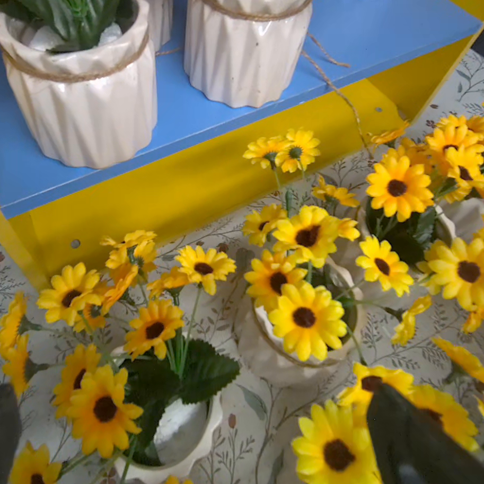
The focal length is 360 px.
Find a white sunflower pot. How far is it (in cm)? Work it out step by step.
Pixel: (84, 94)
Opposite edges: (15, 96), (155, 70)
Apparent size = √((155 - 15)² + (96 - 70)²) = 142 px
True size ≈ 8.1 cm
Depth = focal length × true size / apparent size = 360 × 8.1 / 142 = 20.5 cm
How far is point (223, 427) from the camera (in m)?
0.289
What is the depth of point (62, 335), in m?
0.318
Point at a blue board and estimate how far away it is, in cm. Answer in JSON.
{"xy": [374, 32], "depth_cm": 35.2}
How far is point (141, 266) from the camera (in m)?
0.255
